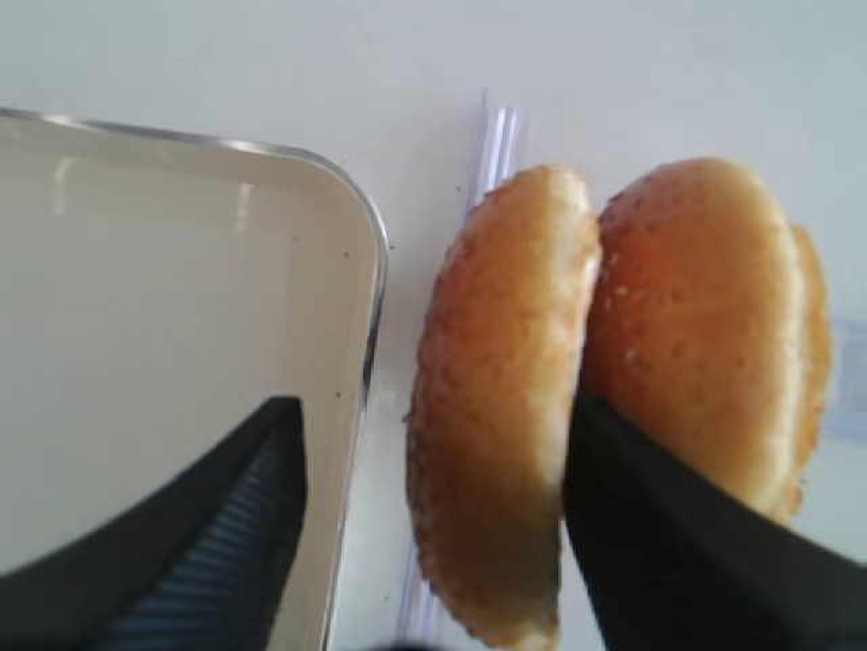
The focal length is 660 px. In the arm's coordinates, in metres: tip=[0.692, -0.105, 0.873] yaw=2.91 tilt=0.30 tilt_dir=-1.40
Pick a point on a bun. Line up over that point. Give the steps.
Bun: at (501, 393)
Going straight down, the gripper lands at: (435, 440)
Error right in the picture ≈ 0.013 m
Error up in the picture ≈ 0.016 m
Picture right, in the arm's axes = (cos(yaw), sin(yaw)) = (cos(2.91), sin(2.91)) = (-0.973, 0.230)
Picture up, in the arm's axes = (-sin(yaw), cos(yaw)) = (-0.230, -0.973)
Move = error right · picture right + error up · picture up = 0.013 · (-0.973, 0.230) + 0.016 · (-0.230, -0.973) = (-0.016, -0.013) m
New position = tip + move = (0.692, -0.105) + (-0.016, -0.013) = (0.676, -0.118) m
Distance to move = √((-0.016)² + (-0.013)²) = 0.021 m
Lined up before moving (within 0.02 m)? 0.021 ≥ 0.02, so no
